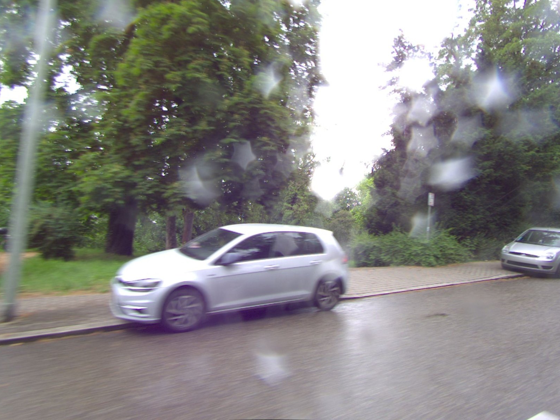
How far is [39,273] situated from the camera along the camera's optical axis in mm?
7591

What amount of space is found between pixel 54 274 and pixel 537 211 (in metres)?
20.9

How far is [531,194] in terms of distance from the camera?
1661 cm

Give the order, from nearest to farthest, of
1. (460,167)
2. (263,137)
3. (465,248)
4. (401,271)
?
(263,137)
(401,271)
(460,167)
(465,248)

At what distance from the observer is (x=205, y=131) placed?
962cm

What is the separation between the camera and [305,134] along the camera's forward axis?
971cm

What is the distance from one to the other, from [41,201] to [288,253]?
9.16m

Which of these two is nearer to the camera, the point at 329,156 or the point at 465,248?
the point at 465,248

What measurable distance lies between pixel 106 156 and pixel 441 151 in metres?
12.5

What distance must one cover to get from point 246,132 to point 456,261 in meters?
9.02

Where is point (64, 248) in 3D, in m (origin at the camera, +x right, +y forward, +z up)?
(-7.00, 11.04, -1.20)

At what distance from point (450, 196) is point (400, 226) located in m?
2.15

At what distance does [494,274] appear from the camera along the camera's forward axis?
35.1 feet

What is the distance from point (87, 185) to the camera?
32.1 ft

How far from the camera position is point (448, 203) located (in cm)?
1360

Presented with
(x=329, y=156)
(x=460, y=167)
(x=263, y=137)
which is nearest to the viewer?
(x=263, y=137)

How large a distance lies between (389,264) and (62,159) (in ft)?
38.2

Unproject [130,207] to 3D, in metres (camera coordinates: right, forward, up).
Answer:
(-6.79, 15.47, 0.10)

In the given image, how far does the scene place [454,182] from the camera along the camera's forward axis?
12.7 meters

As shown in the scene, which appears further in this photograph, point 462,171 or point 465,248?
point 465,248

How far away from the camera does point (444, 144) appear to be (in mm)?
14105

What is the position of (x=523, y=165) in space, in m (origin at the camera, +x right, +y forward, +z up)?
(9.71, 14.01, 1.70)

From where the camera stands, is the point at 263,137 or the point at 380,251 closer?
the point at 263,137
